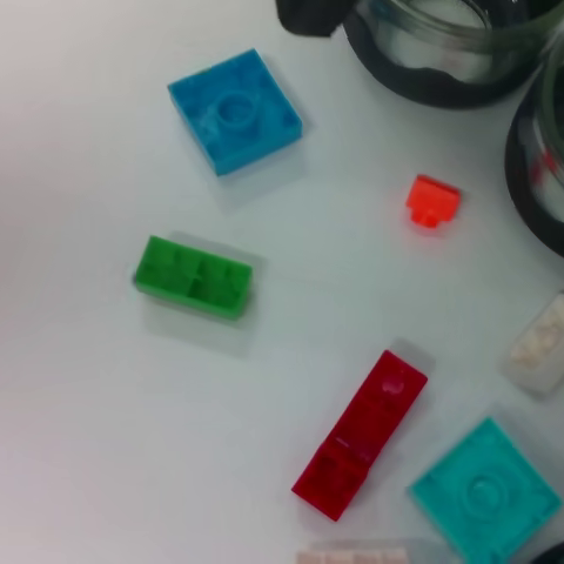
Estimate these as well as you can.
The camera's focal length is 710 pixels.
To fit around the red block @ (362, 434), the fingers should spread 1.5 cm.
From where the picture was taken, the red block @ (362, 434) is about 20.3 cm away.
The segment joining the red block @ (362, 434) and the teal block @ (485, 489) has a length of 3.8 cm.
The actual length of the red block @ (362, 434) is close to 4.8 cm.
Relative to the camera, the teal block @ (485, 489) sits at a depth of 20.1 cm.
